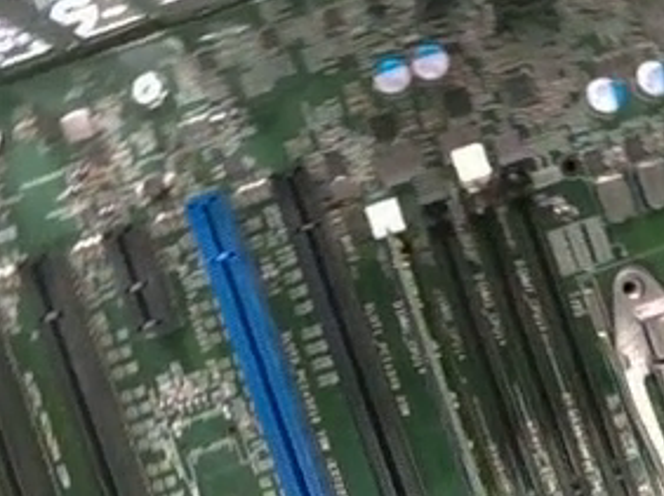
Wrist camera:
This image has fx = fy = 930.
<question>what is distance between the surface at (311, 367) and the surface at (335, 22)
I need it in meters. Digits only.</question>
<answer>0.083</answer>
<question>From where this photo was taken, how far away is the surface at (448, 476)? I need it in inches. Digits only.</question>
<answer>8.7</answer>
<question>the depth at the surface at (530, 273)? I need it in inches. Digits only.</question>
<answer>8.5</answer>
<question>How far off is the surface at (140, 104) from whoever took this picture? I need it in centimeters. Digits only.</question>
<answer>23.1</answer>
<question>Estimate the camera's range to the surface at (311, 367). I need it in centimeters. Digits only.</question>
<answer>22.5</answer>
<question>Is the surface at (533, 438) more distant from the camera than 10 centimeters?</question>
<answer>Yes</answer>
